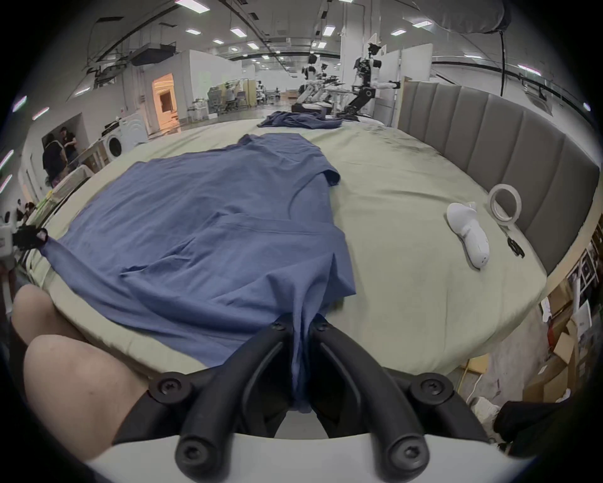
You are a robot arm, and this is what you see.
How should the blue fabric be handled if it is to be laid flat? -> It should be held by its edges or corners and drawn outward gently so that the folds are smoothed without dragging other items.
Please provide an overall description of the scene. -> A black two-jawed gripper holds part of a blue cloth that is spread over a pale green surface with a grey padded panel along its right side. Smaller items rest on the right of the surface, and bare knees are visible at the lower left. The background is a large, brightly lit indoor workspace containing robotic equipment, a front-loading washing machine and people.
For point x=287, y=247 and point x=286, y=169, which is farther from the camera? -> Point x=286, y=169.
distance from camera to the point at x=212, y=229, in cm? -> About 17.4 centimetres.
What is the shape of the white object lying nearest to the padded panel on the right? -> It is shaped like a round ring with an open centre.
